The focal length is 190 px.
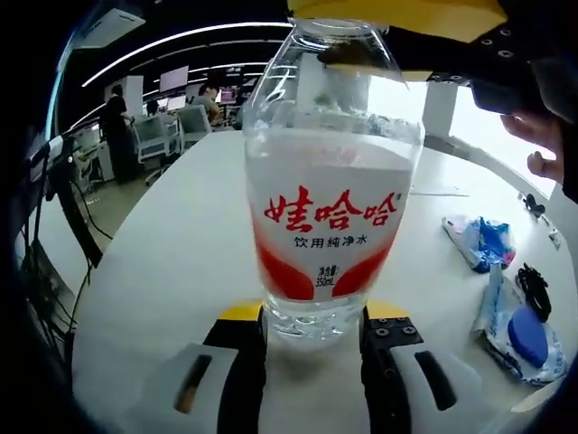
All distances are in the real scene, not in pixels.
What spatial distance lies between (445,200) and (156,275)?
480 mm

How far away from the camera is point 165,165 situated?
6.215 ft

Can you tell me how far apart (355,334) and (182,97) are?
10.941 ft

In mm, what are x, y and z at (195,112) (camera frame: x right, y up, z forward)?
(-1030, 1016, 1330)

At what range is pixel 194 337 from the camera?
0.097 metres

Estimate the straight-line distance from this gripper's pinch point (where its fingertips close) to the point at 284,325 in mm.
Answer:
34

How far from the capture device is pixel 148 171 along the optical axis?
1.959m

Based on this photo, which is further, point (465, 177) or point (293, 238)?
point (465, 177)

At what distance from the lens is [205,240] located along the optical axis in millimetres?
175

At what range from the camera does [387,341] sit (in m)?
0.063

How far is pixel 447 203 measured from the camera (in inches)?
12.09

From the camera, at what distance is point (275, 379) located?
0.085 metres

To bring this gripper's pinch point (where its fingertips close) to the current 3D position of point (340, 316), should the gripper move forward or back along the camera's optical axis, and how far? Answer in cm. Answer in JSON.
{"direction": "back", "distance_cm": 4.0}

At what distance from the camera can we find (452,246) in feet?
0.656

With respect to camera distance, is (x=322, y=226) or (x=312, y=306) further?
(x=312, y=306)

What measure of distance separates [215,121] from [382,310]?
6.817ft

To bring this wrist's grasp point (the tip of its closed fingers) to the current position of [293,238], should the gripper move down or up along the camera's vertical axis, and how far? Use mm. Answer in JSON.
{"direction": "up", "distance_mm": 46}

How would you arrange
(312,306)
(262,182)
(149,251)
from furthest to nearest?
(149,251) > (312,306) > (262,182)

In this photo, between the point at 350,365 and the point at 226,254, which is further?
the point at 226,254

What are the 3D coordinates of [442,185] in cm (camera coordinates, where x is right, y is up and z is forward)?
(35.0, 9.4, 39.4)

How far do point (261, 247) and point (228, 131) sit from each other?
0.782 meters

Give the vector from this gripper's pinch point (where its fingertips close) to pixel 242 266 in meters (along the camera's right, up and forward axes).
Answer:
(-0.053, 0.013, 0.032)

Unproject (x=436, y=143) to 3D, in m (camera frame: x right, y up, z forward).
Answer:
(1.777, 1.083, 2.008)

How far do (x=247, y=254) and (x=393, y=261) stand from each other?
0.142 metres

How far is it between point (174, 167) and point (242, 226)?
294mm

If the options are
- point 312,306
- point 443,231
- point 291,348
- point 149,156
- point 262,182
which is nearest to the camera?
point 262,182

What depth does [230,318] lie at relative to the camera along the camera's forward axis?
0.270ft
